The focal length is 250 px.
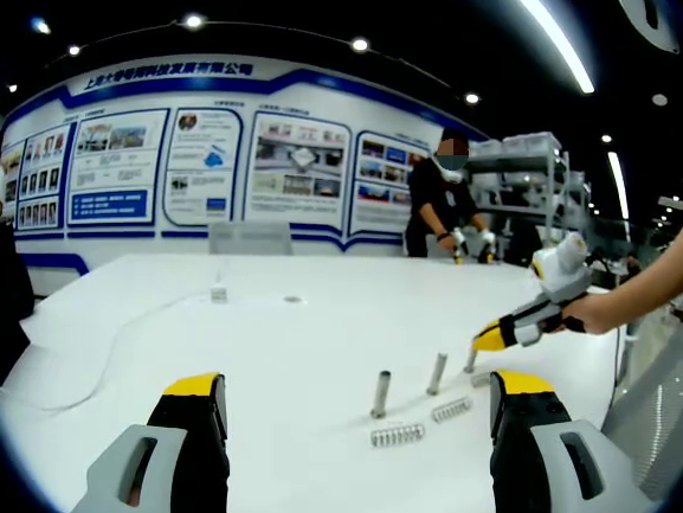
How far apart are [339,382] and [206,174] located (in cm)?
214.3

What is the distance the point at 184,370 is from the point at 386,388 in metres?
0.254

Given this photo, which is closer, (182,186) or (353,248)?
(182,186)

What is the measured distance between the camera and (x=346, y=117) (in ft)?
7.325

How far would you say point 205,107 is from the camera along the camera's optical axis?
5.634ft

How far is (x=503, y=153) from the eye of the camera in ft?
6.701

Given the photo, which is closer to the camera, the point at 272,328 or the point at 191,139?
the point at 272,328

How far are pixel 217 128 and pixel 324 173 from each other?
1.107m

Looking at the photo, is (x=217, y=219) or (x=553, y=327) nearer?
(x=553, y=327)

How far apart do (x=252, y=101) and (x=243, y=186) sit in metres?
0.816

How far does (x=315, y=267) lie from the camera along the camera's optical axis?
3.118ft

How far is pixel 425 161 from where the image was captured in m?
1.569

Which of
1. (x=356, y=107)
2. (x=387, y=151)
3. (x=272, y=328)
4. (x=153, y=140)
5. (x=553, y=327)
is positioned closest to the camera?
(x=553, y=327)

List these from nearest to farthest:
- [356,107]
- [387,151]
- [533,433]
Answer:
[533,433]
[356,107]
[387,151]

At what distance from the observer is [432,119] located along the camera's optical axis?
260.4 centimetres

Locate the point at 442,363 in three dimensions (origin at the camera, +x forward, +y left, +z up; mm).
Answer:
(255, -115, -124)

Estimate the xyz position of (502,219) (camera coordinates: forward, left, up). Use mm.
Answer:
(3085, -2331, 541)

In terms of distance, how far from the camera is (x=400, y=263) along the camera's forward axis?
1.176m

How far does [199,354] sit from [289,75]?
2524mm

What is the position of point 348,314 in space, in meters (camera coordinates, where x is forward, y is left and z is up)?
(0.517, -0.014, -0.122)

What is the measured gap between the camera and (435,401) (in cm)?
25.1

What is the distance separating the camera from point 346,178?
2.356 meters

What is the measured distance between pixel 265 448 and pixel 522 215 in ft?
9.016
